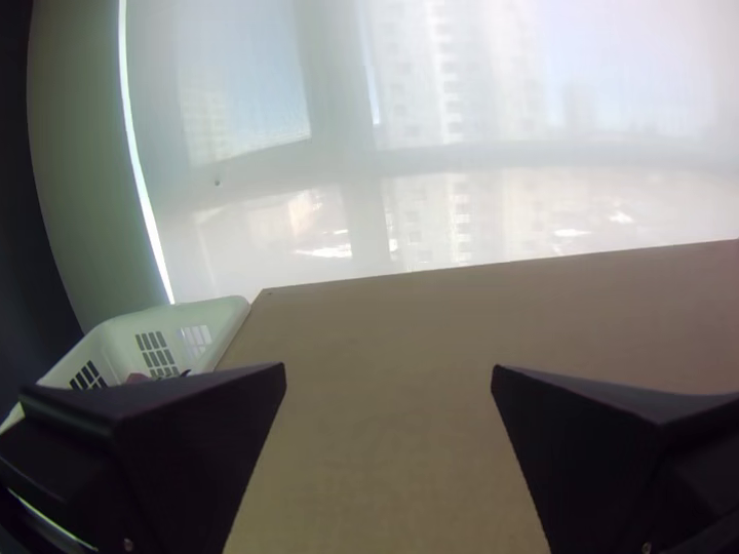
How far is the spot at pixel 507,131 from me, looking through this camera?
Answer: ~69 cm.
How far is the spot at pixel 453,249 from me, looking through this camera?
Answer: ~80 cm.
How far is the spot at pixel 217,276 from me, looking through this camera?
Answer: ~86 cm.
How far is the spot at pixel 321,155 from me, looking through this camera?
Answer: ~73 cm.
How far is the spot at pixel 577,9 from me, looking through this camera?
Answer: ~54 cm.
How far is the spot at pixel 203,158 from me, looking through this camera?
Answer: ~74 cm.
